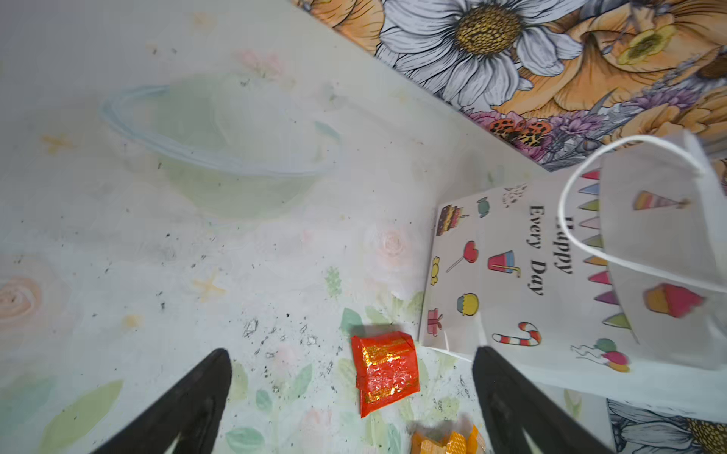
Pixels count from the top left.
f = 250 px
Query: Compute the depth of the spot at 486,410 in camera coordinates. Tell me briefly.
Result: In this image, the depth of the spot at 486,410 is roughly 0.092 m.
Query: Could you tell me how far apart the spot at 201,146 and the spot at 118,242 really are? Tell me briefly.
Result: Between the spot at 201,146 and the spot at 118,242, the distance is 0.123 m.
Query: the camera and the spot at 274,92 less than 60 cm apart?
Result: yes
